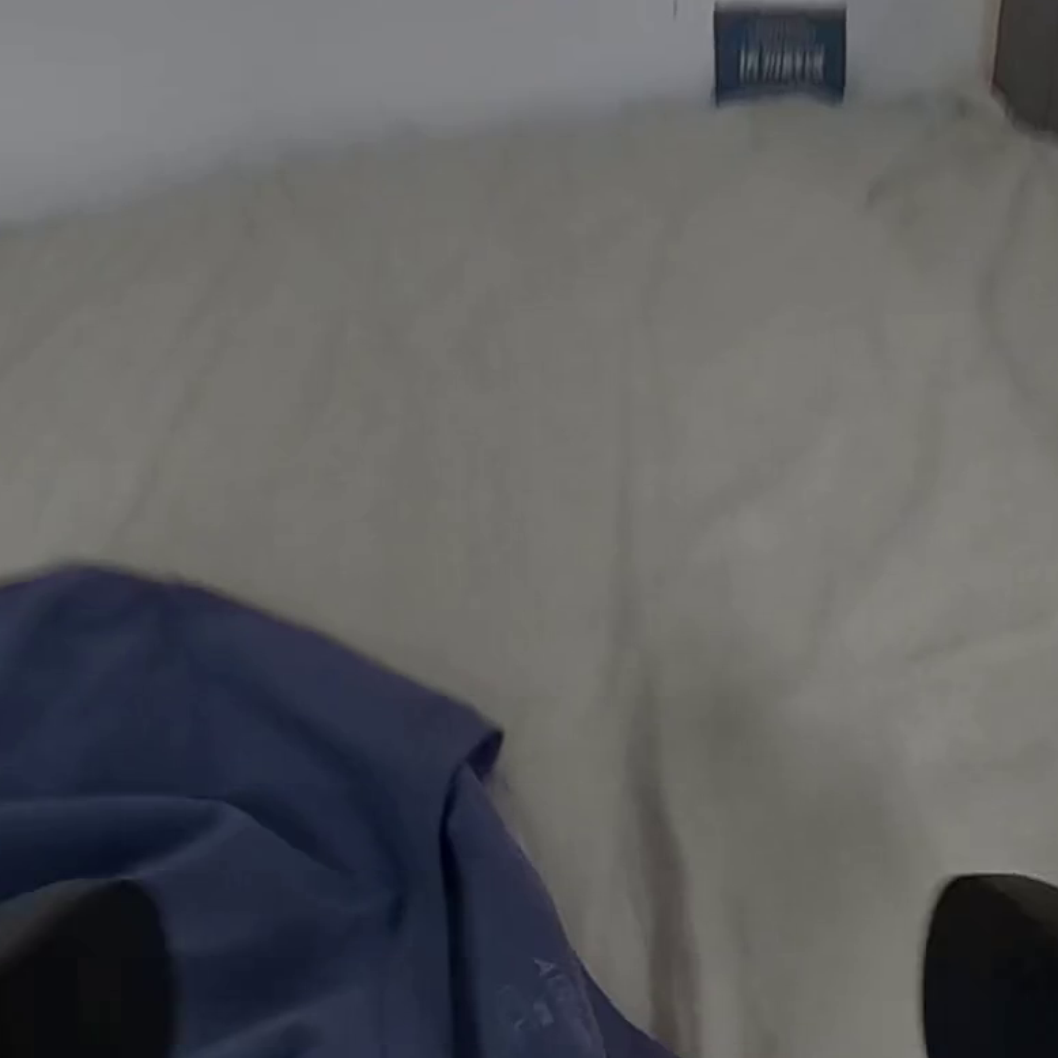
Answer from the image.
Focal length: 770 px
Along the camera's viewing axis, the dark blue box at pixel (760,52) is 33.4 inches out.
